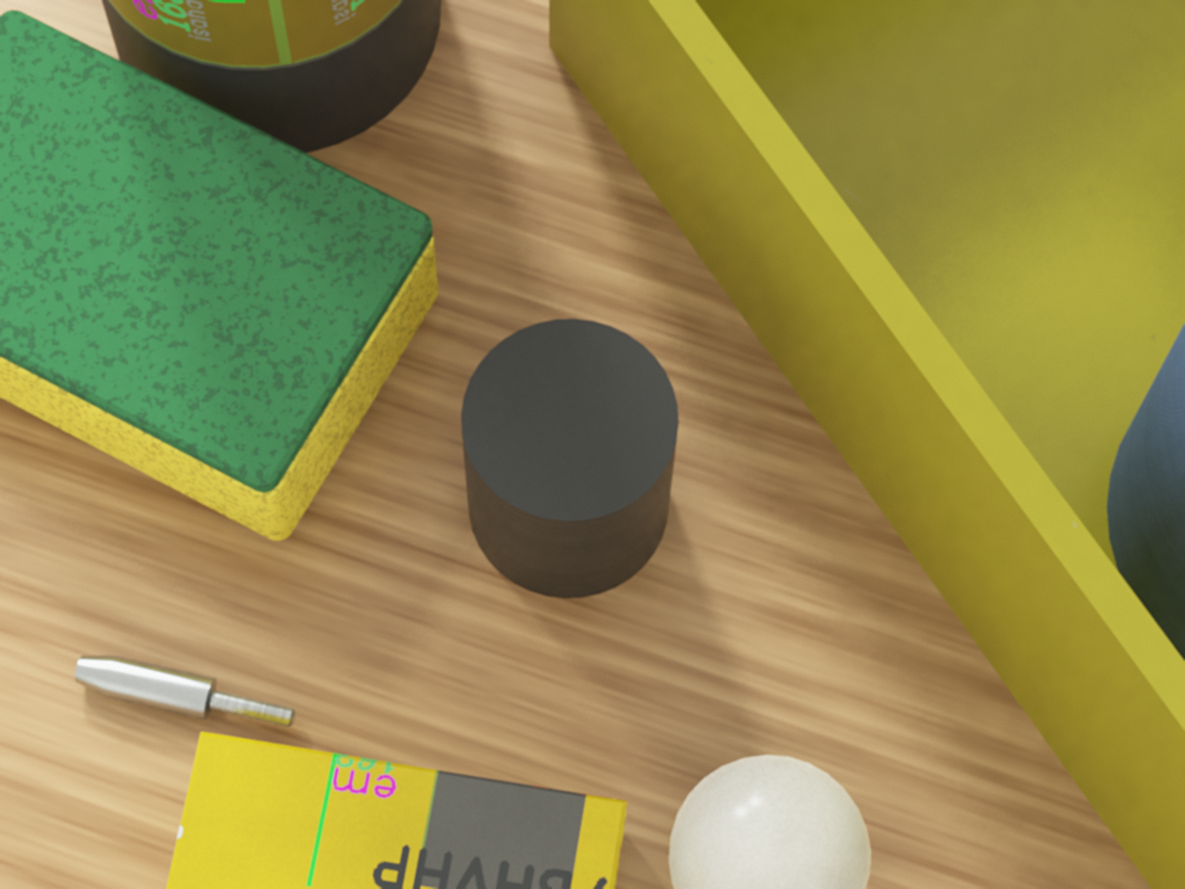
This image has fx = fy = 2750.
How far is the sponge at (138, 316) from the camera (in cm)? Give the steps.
Actual size ≈ 7.6 cm
Edge pixels: (78, 437), (236, 120)
Size in the image = √((236 − 78)² + (437 − 120)²) = 354 px
Distance from the camera = focal length × actual size ÷ size in the image = 2750 × 7.6 ÷ 354 = 59.0 cm
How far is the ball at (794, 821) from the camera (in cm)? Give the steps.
Actual size ≈ 3.7 cm
Edge pixels: (675, 821), (863, 821)
Size in the image = 863 − 675 = 188 px
Distance from the camera = focal length × actual size ÷ size in the image = 2750 × 3.7 ÷ 188 = 54.1 cm
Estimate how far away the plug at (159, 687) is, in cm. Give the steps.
Actual size ≈ 4.7 cm
Edge pixels: (76, 668), (294, 718)
Size in the image = √((294 − 76)² + (718 − 668)²) = 224 px
Distance from the camera = focal length × actual size ÷ size in the image = 2750 × 4.7 ÷ 224 = 57.7 cm
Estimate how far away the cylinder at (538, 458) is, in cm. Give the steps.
Actual size ≈ 4.1 cm
Edge pixels: (464, 458), (673, 458)
Size in the image = 673 − 464 = 209 px
Distance from the camera = focal length × actual size ÷ size in the image = 2750 × 4.1 ÷ 209 = 53.9 cm
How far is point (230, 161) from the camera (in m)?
0.579
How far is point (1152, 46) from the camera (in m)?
0.630
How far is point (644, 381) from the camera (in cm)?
54.8
